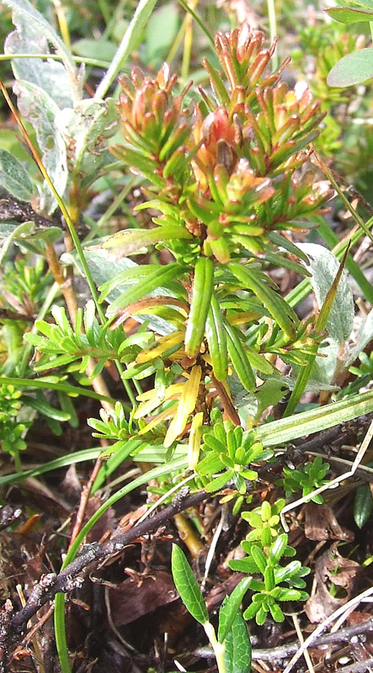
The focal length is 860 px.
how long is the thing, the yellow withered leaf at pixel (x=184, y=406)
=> ~0.6 inches.
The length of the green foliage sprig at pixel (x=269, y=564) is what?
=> ~0.9 inches.
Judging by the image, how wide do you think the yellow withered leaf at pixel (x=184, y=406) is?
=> ~0.1 inches.
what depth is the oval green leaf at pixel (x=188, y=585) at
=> ~6.2 inches.
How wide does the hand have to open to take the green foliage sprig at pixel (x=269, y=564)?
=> ~0.6 inches.
